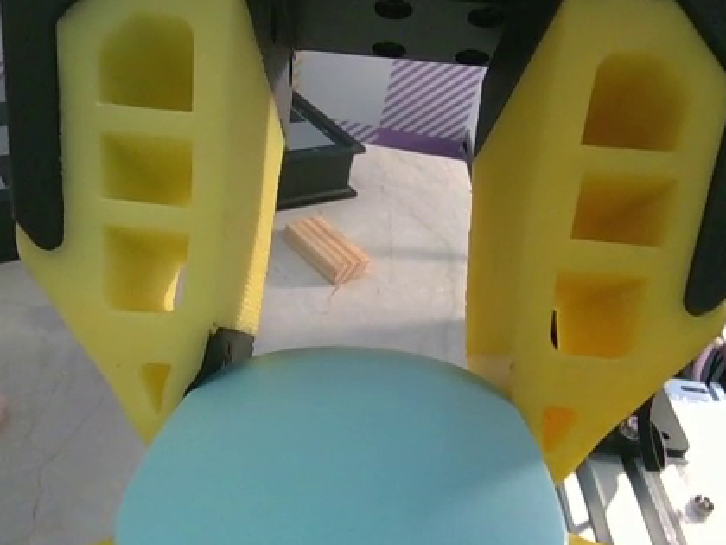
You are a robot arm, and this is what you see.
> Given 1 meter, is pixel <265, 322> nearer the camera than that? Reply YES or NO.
YES.
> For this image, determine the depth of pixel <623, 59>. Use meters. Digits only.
0.076
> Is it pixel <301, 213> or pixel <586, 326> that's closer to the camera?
pixel <586, 326>
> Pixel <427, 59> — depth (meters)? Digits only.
0.132
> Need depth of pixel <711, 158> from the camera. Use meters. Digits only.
0.076
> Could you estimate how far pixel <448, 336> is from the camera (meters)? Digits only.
0.431
